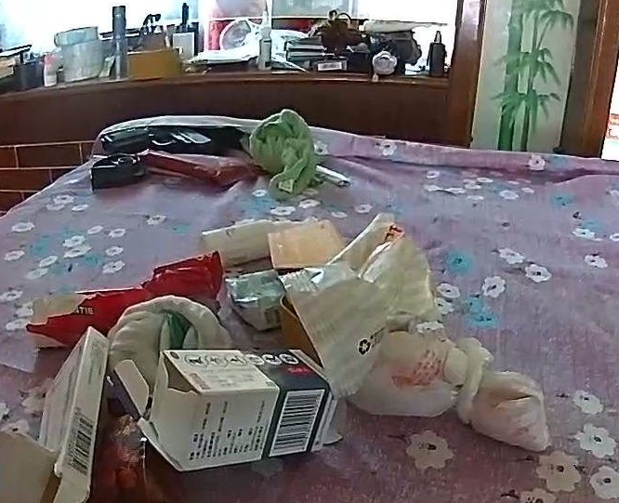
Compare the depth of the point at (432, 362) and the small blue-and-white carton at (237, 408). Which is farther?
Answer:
point at (432, 362)
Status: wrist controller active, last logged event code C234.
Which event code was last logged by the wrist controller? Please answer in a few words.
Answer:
C234
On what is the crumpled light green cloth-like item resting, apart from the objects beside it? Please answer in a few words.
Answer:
On the flowered fabric
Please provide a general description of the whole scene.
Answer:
A flat surface covered with purple floral fabric holds a cluttered assortment of opened cartons, plastic bags and wrappers. Further back lie some dark items and a crumpled light green item. Behind them, a wooden ledge is crowded with containers and other small objects, and a panel with a bamboo design stands to the right.
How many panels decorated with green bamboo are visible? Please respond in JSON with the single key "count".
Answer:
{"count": 1}
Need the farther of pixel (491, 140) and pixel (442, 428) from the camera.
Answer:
pixel (491, 140)
